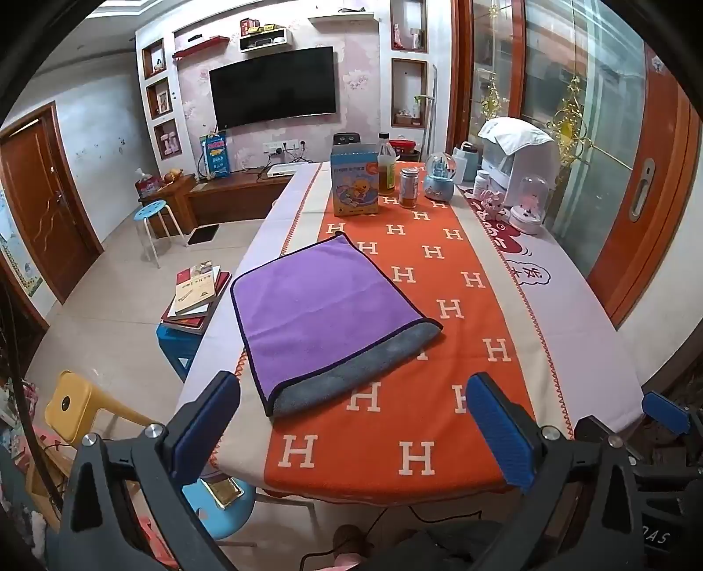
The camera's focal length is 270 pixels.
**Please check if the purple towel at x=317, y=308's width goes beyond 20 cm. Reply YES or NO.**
YES.

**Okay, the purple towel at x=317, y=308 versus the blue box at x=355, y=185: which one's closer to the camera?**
The purple towel, I think.

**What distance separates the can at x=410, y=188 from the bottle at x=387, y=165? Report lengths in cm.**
Somewhere around 11.3 cm.

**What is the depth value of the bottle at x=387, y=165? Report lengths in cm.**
It's 74.2 cm away.

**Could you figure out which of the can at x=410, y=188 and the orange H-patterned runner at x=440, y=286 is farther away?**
It would be the can.

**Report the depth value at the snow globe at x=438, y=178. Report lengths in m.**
That's 0.740 m.

